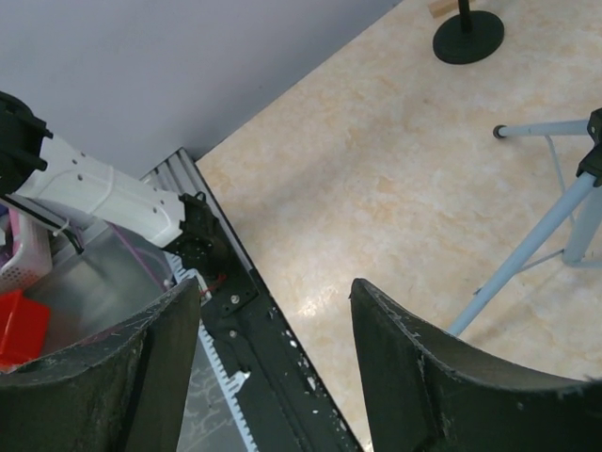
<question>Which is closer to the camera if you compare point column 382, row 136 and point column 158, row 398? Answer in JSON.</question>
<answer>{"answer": "point column 158, row 398"}</answer>
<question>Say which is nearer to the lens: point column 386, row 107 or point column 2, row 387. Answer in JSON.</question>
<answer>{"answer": "point column 2, row 387"}</answer>
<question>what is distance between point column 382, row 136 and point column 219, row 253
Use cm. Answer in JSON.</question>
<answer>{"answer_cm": 33.2}</answer>
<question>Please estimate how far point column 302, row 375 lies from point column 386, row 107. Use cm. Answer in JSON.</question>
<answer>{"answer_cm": 46.1}</answer>
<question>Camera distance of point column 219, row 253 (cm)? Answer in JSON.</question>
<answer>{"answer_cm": 63.3}</answer>
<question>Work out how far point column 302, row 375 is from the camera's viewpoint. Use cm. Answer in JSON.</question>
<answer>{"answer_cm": 55.2}</answer>
